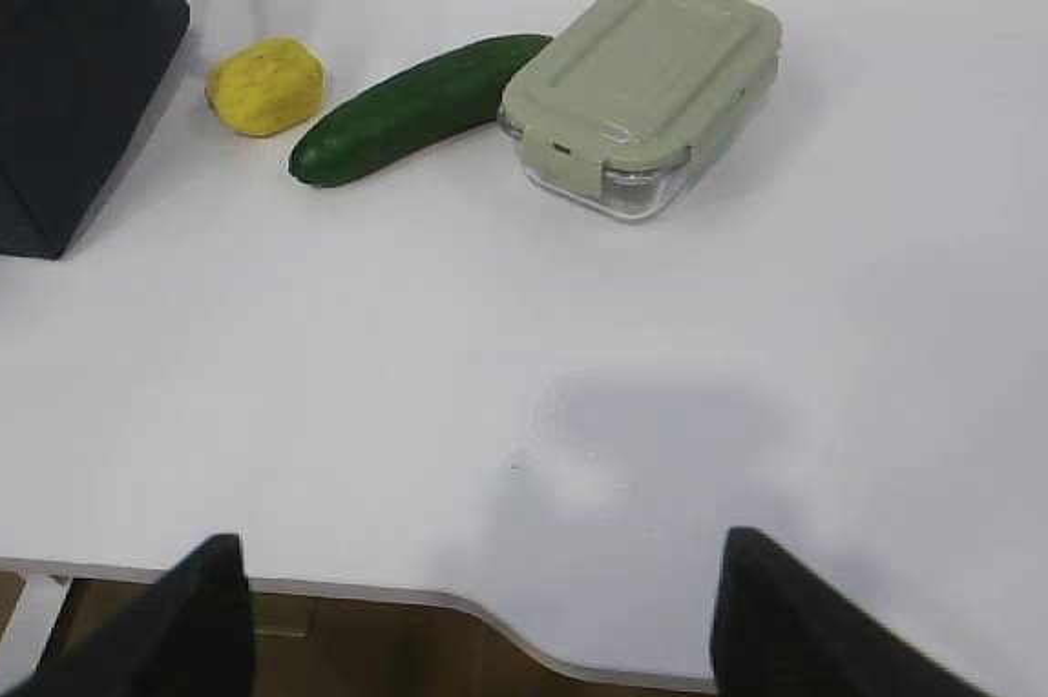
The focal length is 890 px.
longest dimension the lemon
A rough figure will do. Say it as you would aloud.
sixty-nine millimetres
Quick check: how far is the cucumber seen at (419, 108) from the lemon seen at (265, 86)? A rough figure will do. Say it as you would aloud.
ninety-four millimetres
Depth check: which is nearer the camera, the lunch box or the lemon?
the lunch box
